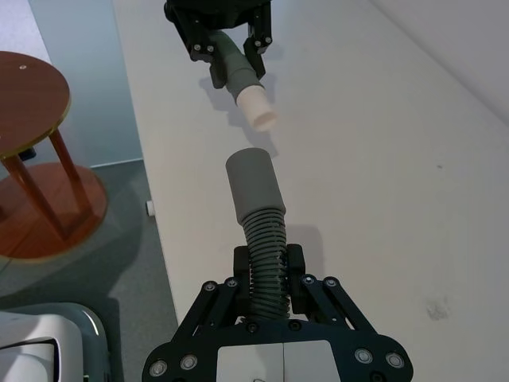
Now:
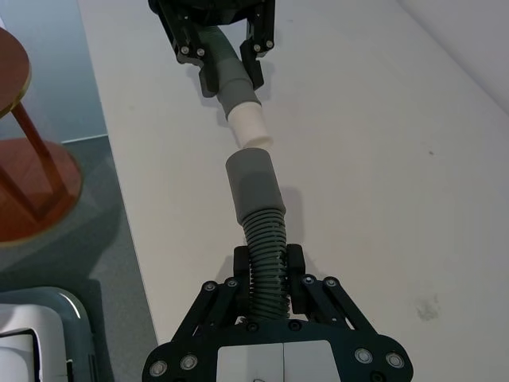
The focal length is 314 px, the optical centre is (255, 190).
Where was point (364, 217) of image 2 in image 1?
[373, 222]
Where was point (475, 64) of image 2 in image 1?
[482, 86]
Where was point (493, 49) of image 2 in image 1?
[498, 72]
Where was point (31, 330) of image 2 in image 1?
[53, 340]
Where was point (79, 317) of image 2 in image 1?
[97, 334]
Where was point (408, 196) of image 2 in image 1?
[416, 205]
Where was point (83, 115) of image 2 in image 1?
[112, 142]
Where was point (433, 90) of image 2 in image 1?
[440, 109]
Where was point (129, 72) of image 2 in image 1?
[159, 92]
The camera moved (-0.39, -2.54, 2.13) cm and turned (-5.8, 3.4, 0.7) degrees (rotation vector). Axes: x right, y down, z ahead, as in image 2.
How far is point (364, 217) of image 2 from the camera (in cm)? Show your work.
Match in image 1: (373, 222)
Lens distortion: small
Without the rotation = (373, 222) rotated by (5.8, -3.4, -0.7) degrees = (352, 188)
Disparity in y = 188 - 217 = -29 px
Pixels from centre = 188 - 190 = -2 px
Depth = (focal length × move down - pixels from centre × move ahead) / disparity = (314 × (-2.54) - (-2) × 2.13) / (-29) = (-797.56 - (-4.26)) / (-29) = -793.3 / (-29) = 27.4 cm
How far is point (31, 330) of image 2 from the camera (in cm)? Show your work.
Match in image 1: (53, 340)
Lens distortion: small
Without the rotation = (53, 340) rotated by (5.8, -3.4, -0.7) degrees = (37, 310)
Disparity in y = 310 - 330 = -20 px
Pixels from centre = 310 - 190 = 120 px
Depth = (focal length × move down - pixels from centre × move ahead) / disparity = (314 × (-2.54) - 120 × 2.13) / (-20) = (-797.56 - 255.6) / (-20) = -1053.16 / (-20) = 52.7 cm
